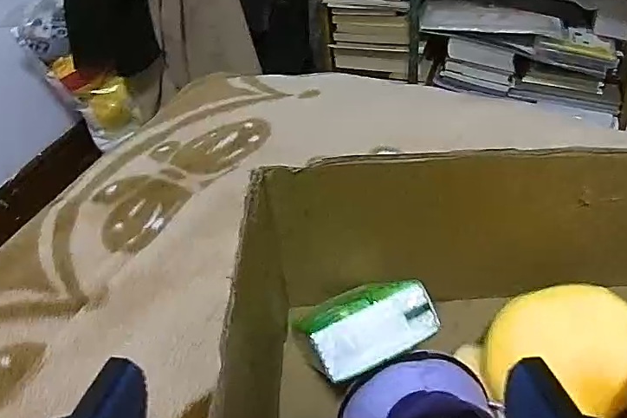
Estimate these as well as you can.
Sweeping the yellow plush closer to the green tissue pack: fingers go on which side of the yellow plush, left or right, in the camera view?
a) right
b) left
a) right
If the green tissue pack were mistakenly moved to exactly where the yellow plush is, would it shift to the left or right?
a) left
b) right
b) right
